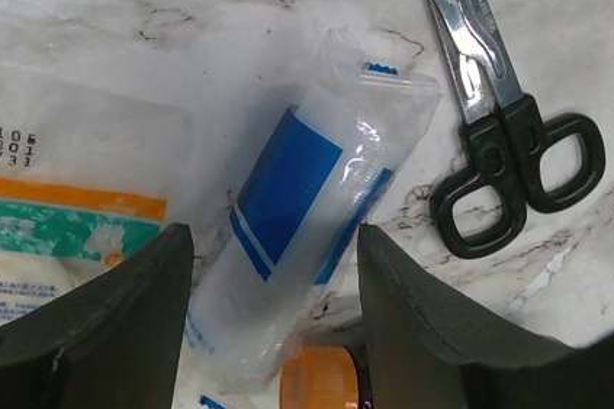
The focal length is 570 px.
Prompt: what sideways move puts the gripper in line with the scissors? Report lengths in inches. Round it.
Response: right 3 inches

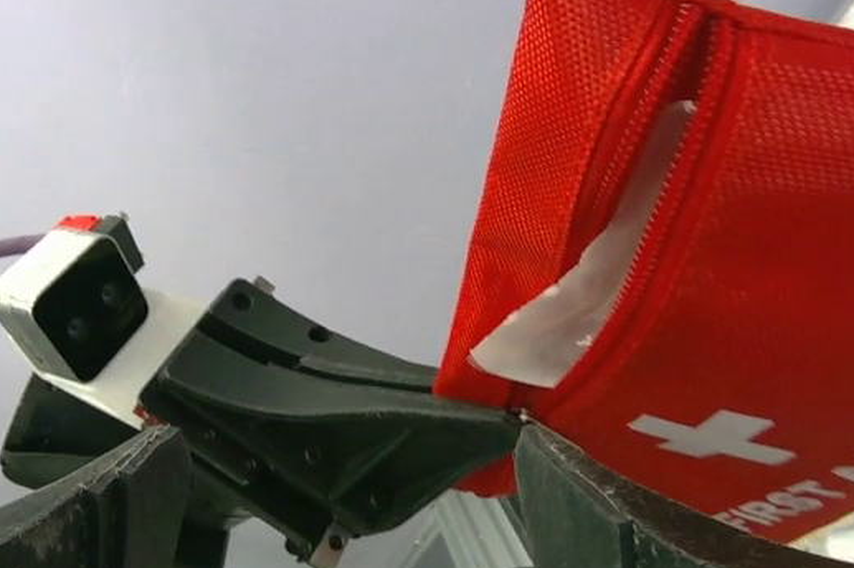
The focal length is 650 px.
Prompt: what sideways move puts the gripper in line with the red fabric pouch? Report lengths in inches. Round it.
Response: right 4 inches

